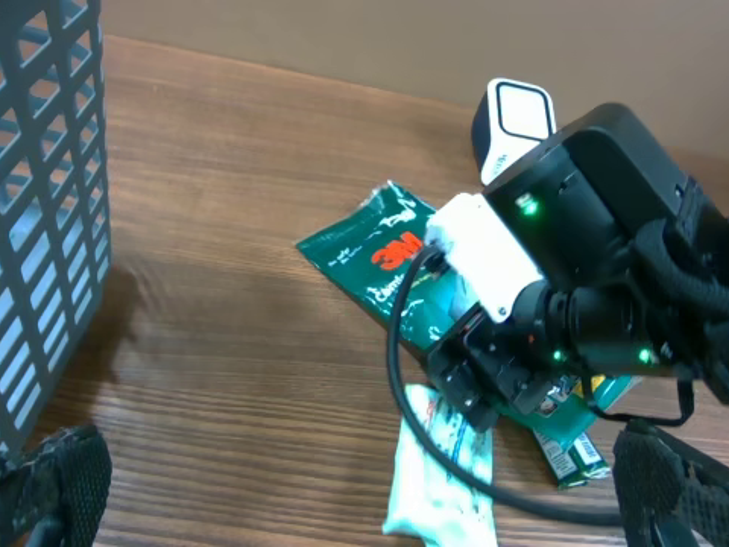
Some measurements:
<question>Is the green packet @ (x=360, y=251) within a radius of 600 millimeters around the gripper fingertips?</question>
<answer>yes</answer>
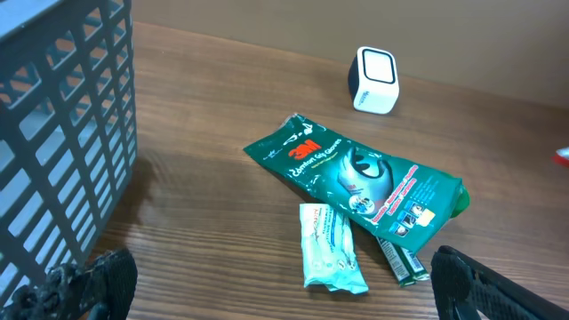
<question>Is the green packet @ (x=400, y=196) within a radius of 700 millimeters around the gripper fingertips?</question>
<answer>yes</answer>
